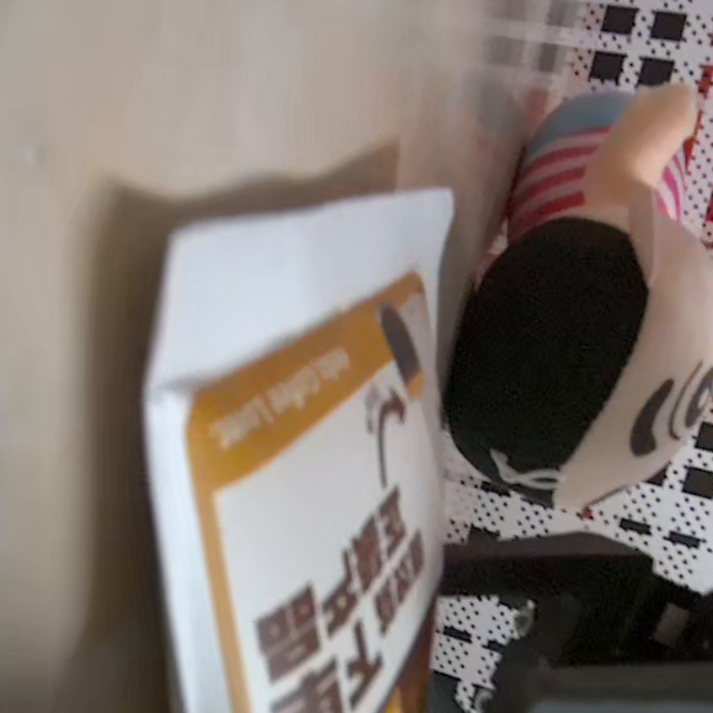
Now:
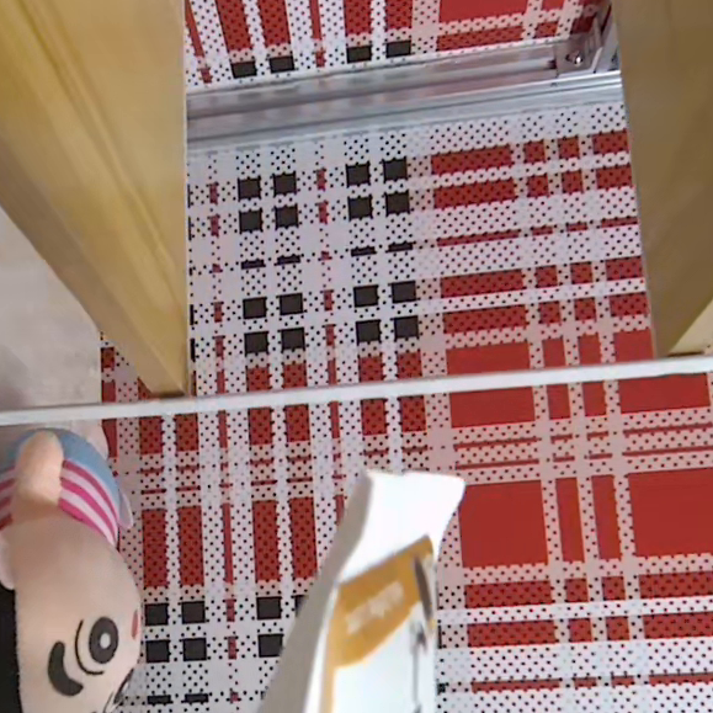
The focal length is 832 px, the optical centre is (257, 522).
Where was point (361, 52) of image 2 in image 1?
out of view
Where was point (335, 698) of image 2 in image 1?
moved
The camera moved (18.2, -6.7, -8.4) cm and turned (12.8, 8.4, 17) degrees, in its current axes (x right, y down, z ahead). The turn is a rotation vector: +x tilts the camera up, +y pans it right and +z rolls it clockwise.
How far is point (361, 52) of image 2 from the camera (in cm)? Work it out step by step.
In image 1: out of view, so can't triangulate
Depth ≈ 72.3 cm
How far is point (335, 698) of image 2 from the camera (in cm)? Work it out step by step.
In image 1: it moved, so can't triangulate
Depth ≈ 10.1 cm
